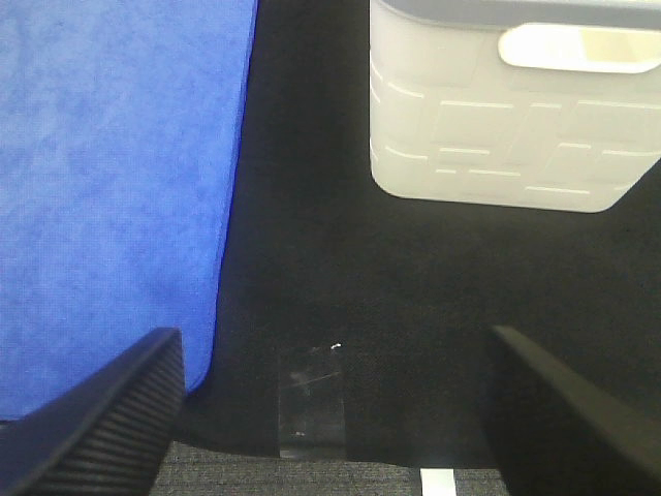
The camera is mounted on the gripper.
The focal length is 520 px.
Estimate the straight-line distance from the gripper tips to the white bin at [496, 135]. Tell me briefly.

From the end effector fingertips to the white bin at [496, 135] it is 0.30 metres.

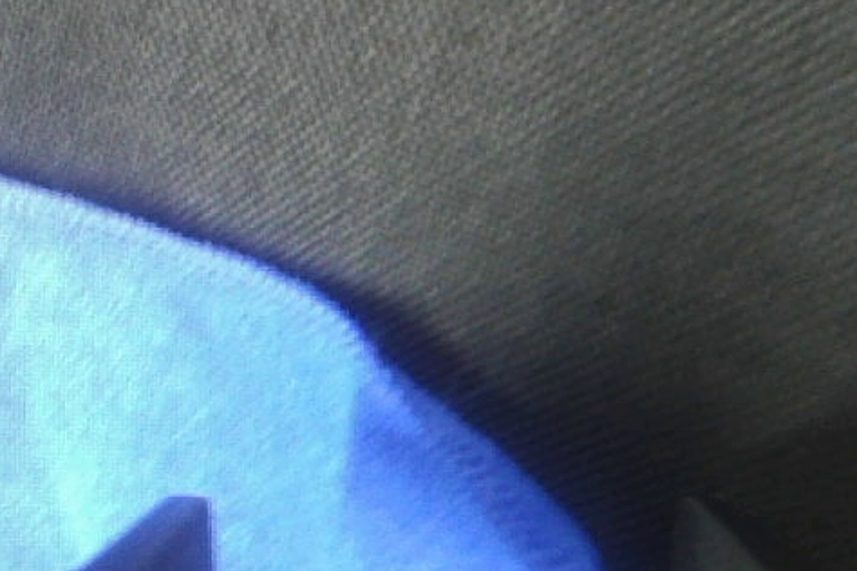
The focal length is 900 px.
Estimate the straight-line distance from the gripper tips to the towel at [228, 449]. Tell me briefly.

From the end effector fingertips to the towel at [228, 449] it is 0.04 metres.

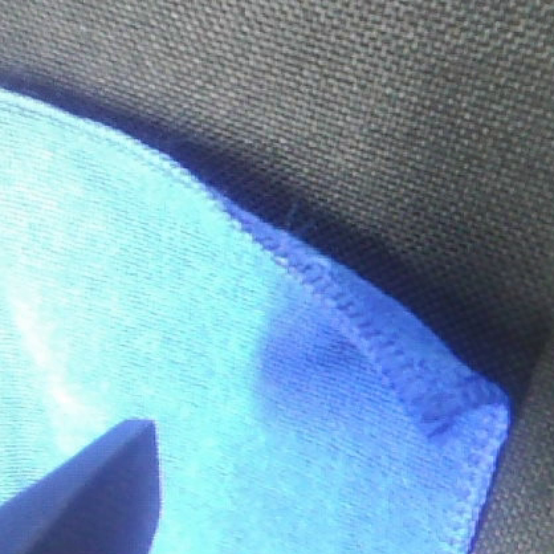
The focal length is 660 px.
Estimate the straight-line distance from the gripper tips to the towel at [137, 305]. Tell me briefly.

From the end effector fingertips to the towel at [137, 305] it is 0.06 metres.

